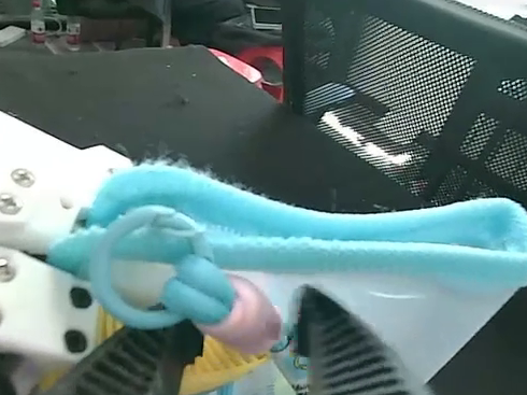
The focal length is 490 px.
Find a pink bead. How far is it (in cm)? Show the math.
Location: (252, 327)
Edge pixels: (229, 345), (263, 294)
Span in pixels = √((263 − 229)² + (345 − 294)²) = 61 px
Actual span ≈ 1.5 cm
Distance = focal length × actual span ÷ span in pixels = 490 × 1.5 ÷ 61 = 12.0 cm
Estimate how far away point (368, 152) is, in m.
0.584
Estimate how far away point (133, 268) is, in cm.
12.1
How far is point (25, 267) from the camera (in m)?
0.109
